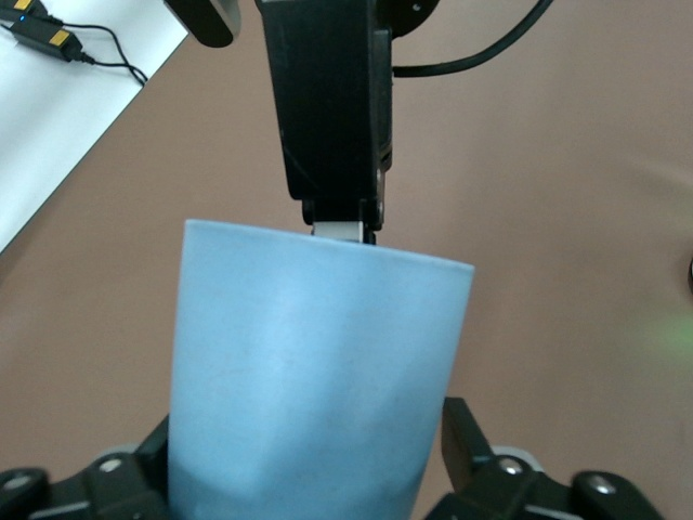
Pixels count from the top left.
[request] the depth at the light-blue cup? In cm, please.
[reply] 8.8 centimeters
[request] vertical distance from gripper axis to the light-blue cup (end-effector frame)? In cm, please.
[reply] Up 5.2 centimeters
